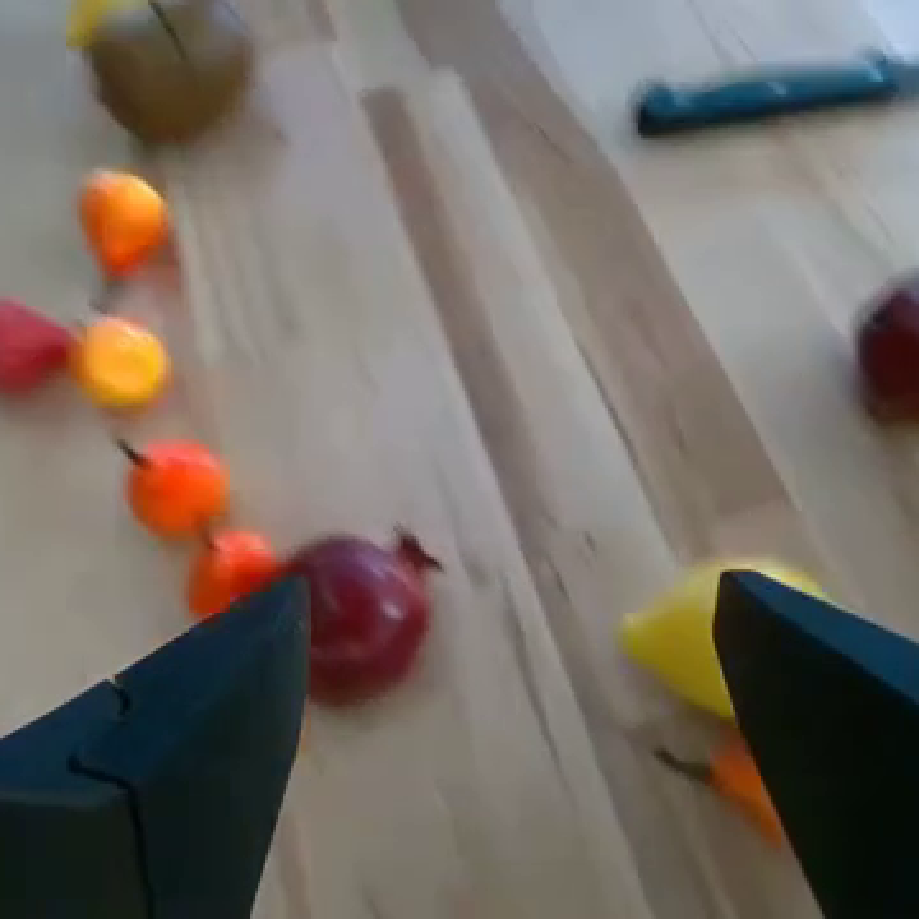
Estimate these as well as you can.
- Left or right of the claw is the dark red fruit at 361,613? Tell me briefly.
- Confirmed: left.
- How far is the dark red fruit at 361,613 in front of your fingers, counting only the direction they point? (in mm) Tell me briefly.
- 99 mm from the fingertips.
